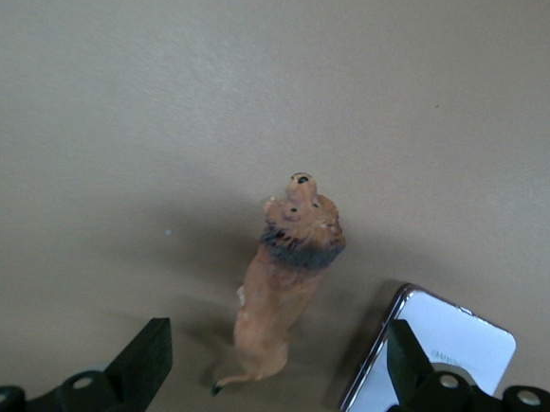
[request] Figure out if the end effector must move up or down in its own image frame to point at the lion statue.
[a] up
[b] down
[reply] [a] up
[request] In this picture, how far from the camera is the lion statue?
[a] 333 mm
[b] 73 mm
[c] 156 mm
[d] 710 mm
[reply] [c] 156 mm
